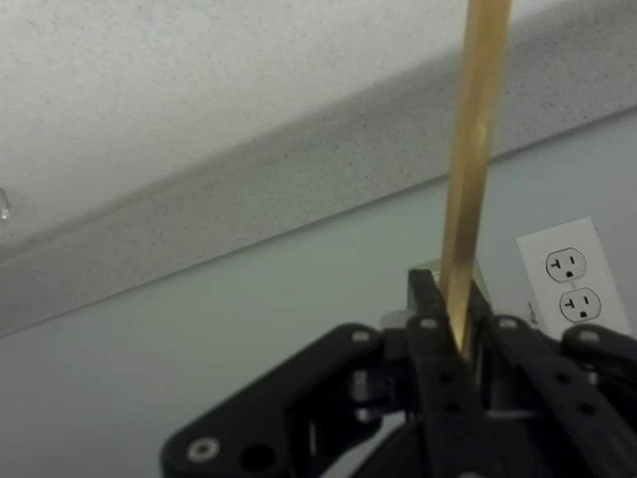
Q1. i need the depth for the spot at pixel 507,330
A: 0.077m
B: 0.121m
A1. B

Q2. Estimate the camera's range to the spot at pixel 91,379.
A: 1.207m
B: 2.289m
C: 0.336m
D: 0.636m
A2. D

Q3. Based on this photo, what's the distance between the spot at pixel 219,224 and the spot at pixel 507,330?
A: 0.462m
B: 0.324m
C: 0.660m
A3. A

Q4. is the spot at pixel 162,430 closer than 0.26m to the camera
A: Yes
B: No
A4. B

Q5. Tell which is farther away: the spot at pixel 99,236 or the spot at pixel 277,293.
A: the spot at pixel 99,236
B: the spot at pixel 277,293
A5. A

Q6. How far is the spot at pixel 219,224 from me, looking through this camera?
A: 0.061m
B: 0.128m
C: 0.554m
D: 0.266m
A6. C

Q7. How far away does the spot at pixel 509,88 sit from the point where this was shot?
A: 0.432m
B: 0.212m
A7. A

